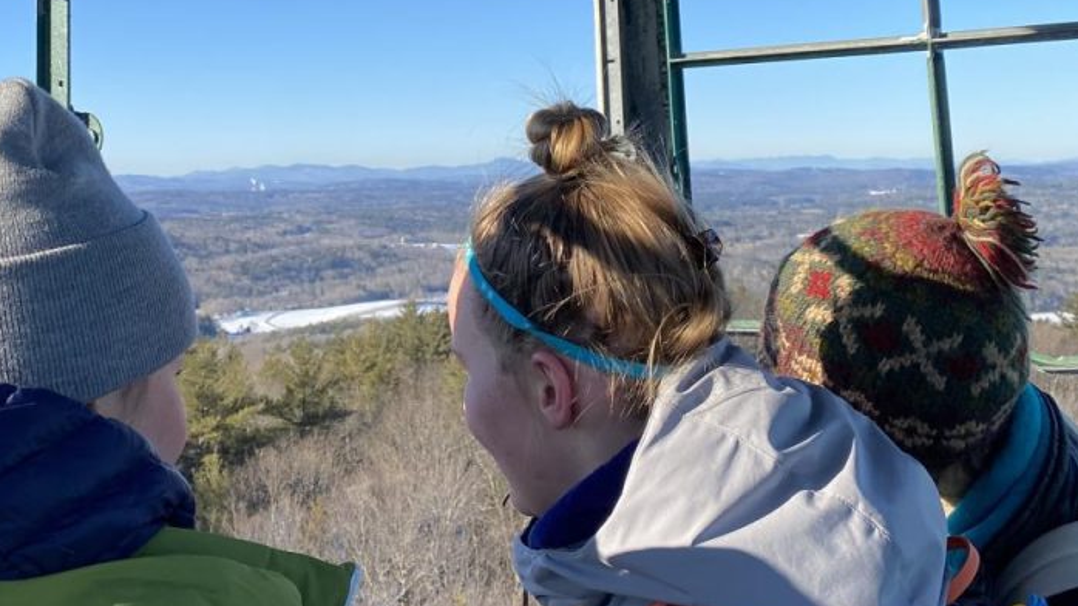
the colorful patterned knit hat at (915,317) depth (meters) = 1.4
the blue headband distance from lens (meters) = 1.3
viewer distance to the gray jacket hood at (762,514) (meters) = 1.1
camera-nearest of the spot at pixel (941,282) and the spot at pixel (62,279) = spot at pixel (62,279)
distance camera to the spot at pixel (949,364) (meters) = 1.4
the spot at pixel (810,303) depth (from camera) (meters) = 1.5
